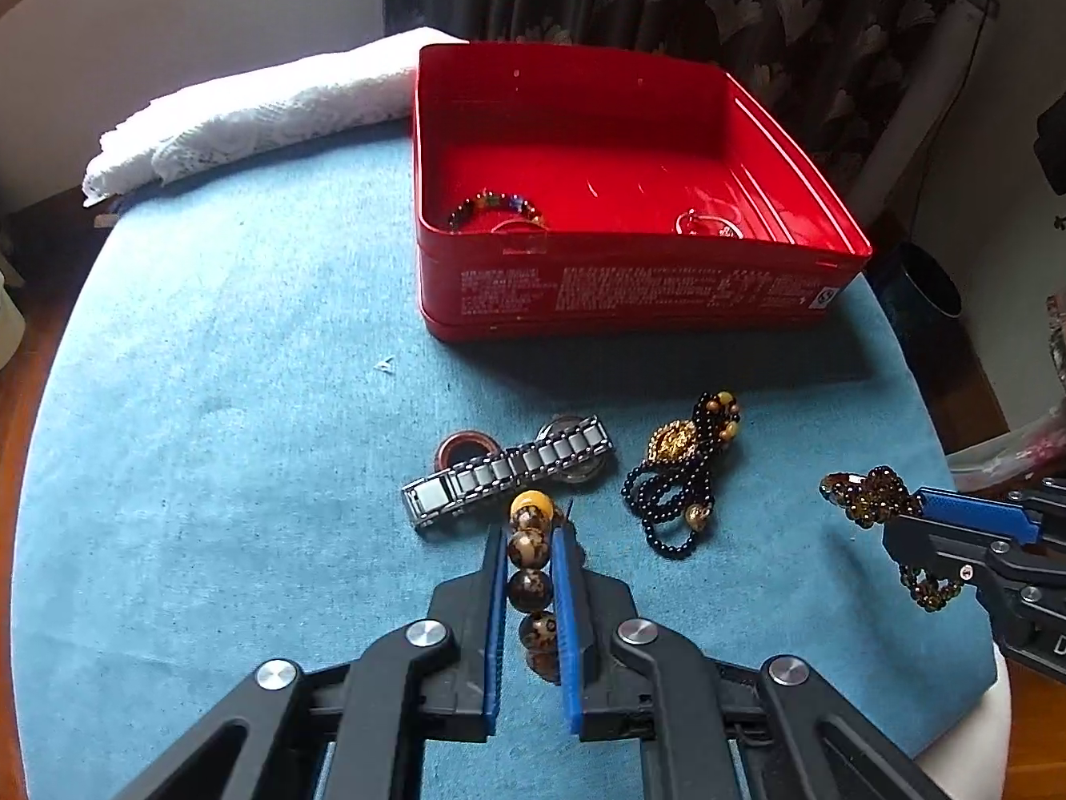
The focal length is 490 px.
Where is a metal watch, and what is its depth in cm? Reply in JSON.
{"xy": [442, 493], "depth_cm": 18.8}
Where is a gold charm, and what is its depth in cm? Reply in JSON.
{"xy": [673, 442], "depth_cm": 21.6}
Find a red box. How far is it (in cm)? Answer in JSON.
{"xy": [615, 142], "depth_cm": 34.2}
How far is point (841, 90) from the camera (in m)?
0.772
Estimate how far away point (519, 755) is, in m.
0.152
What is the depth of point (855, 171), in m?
0.980
